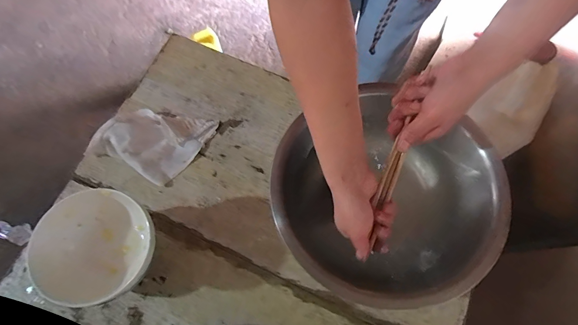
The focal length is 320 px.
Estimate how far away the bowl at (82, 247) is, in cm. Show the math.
Edge pixels: (26, 246), (155, 245)
True span ≈ 17.3 cm
Span in pixels = √((155 − 26)² + (246 − 245)²) = 129 px
Distance = focal length × true span / span in pixels = 320 × 17.3 / 129 = 42.9 cm
